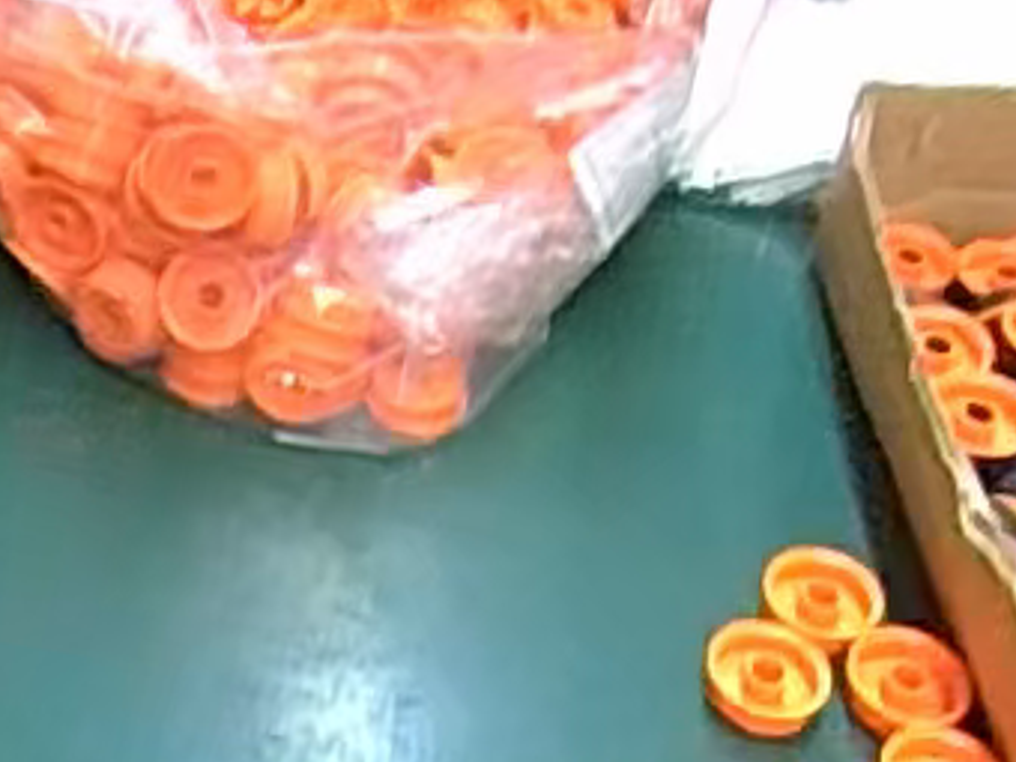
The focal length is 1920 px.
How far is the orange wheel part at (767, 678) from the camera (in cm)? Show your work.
Opposite edges: (702, 677), (833, 677)
Physical span ≈ 2.8 cm
Apparent span = 833 - 702 = 131 px
Depth = focal length · physical span / apparent span = 1920 · 2.8 / 131 = 41.0 cm
